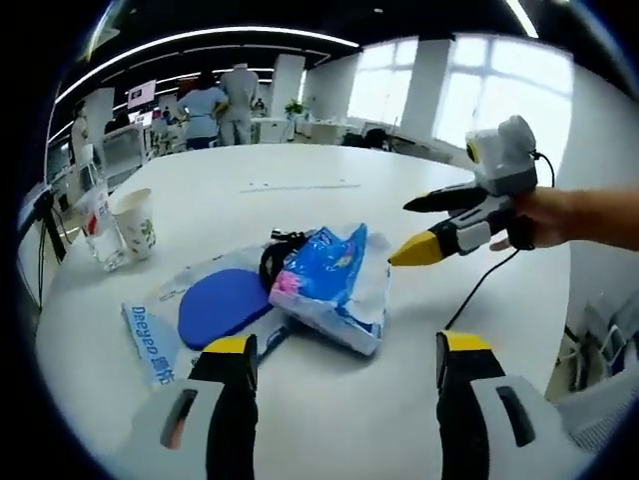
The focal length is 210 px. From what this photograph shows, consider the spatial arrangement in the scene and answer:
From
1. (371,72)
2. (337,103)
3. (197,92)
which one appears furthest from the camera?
(337,103)

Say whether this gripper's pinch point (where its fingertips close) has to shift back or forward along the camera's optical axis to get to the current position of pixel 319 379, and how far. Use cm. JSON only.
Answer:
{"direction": "forward", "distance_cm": 2.3}

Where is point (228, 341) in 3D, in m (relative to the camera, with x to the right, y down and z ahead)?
(-0.060, 0.050, 0.093)

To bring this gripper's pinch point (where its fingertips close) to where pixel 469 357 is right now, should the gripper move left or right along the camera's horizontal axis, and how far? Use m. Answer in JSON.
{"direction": "right", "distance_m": 0.062}

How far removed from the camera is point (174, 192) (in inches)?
14.40

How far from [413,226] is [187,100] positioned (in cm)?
269.5

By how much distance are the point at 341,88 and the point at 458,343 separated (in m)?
5.146

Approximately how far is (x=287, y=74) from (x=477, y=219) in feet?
19.926

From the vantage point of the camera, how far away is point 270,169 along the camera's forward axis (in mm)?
543

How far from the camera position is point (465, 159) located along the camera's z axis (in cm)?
204.3

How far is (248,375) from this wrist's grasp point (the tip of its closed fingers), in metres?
0.064

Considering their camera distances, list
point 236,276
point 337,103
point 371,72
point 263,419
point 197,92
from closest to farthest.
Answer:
point 263,419 → point 236,276 → point 197,92 → point 371,72 → point 337,103

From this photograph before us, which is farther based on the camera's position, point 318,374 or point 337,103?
point 337,103

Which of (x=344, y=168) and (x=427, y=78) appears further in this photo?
(x=427, y=78)

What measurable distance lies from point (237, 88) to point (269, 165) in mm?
2122

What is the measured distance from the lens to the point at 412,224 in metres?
0.403

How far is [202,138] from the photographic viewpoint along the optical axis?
1.785 m

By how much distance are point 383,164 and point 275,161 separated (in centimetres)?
43.9

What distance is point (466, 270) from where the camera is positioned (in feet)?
1.002

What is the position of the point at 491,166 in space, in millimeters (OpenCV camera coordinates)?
(143, -76, 152)

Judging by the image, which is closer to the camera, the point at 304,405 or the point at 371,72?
the point at 304,405

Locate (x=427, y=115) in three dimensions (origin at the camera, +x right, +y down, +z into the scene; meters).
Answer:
(1.188, -1.790, 2.309)

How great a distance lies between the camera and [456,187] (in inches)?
9.84

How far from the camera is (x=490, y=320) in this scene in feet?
0.725

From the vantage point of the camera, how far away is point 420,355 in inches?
6.96

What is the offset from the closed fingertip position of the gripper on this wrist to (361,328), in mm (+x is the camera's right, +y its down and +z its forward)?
(19, 11, 28)

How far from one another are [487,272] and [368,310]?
0.922 ft
